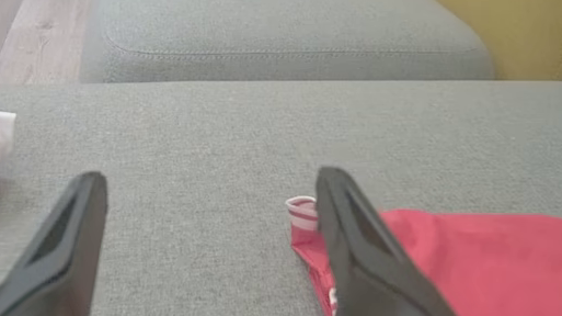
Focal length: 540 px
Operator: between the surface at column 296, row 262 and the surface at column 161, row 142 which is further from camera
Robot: Of the pair the surface at column 296, row 262 and the surface at column 161, row 142, the one farther out is the surface at column 161, row 142.
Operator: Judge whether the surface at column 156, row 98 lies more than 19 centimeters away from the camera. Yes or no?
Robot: Yes
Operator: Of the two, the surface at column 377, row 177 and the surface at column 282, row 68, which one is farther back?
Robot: Depth comparison of the surface at column 377, row 177 and the surface at column 282, row 68: the farther is the surface at column 282, row 68.
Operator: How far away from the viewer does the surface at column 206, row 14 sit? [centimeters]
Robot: The estimated depth of the surface at column 206, row 14 from the camera is 69.8 centimeters.
